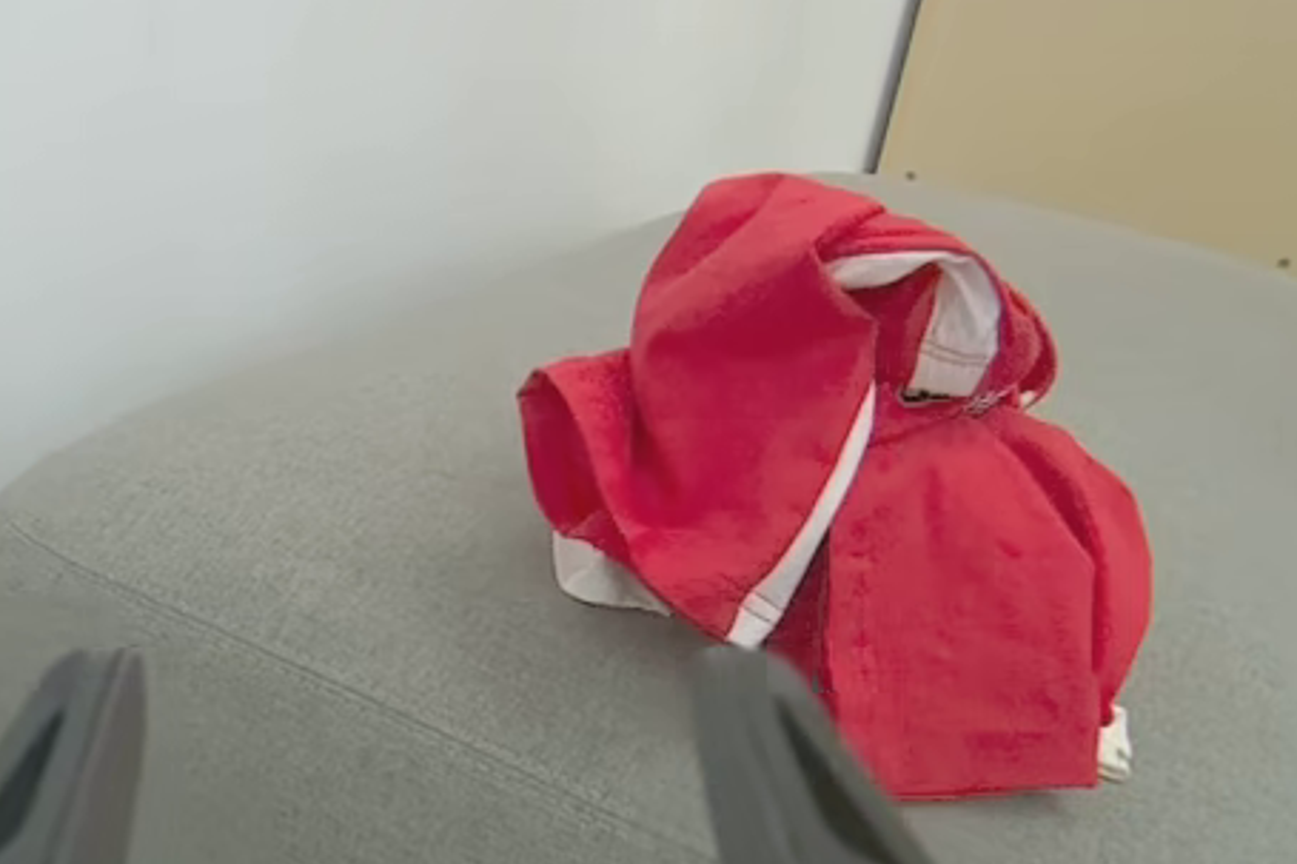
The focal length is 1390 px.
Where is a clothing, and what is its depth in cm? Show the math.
Pixel: (796, 466)
Edge pixels: (633, 334), (1136, 648)
Apparent span = sqrt((1136 - 633)**2 + (648 - 334)**2) = 593 px
Actual span ~ 19.0 cm
Depth = focal length * actual span / apparent span = 1390 * 19.0 / 593 = 44.5 cm
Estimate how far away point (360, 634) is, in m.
0.510
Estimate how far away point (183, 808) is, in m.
0.528
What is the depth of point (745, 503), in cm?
45.5
